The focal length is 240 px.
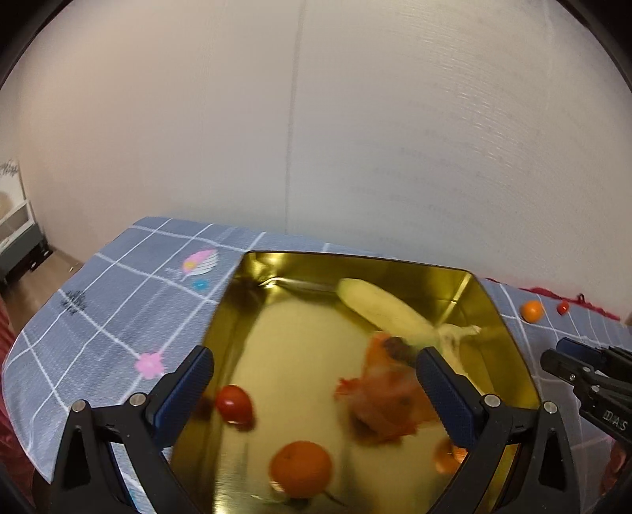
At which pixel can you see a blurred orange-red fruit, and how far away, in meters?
[390, 403], 0.140 meters

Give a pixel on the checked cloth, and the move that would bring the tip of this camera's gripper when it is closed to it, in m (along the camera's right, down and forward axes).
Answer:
[118,300], offset (-0.253, -0.003, 0.106)

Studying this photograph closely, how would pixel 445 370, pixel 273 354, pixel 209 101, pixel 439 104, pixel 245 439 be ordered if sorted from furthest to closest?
pixel 209 101, pixel 439 104, pixel 273 354, pixel 245 439, pixel 445 370

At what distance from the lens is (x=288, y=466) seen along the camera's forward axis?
110mm

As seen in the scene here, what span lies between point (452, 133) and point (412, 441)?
0.38 metres

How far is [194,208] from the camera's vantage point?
1.469ft

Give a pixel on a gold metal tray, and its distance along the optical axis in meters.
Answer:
(509,339), 0.177 meters

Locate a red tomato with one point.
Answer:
(233, 403)

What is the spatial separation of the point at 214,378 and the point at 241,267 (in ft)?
0.36

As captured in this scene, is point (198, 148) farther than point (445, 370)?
Yes

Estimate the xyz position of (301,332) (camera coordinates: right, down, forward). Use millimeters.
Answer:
(-12, 56, 235)

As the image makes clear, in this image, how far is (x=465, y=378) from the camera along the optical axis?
7.5 centimetres

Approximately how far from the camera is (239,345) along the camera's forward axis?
0.709 ft

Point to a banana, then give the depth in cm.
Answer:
[387,308], 22.2 cm

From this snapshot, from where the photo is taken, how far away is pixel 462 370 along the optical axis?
0.18 meters

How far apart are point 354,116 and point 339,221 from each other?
0.17 m

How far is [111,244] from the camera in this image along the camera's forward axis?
0.33 m

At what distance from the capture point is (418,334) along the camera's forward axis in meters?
0.19

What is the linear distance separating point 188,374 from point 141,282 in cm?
26.4

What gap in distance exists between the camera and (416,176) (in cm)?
31.8

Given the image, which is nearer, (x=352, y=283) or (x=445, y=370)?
(x=445, y=370)

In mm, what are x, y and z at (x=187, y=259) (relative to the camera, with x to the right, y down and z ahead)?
(-180, -24, 311)
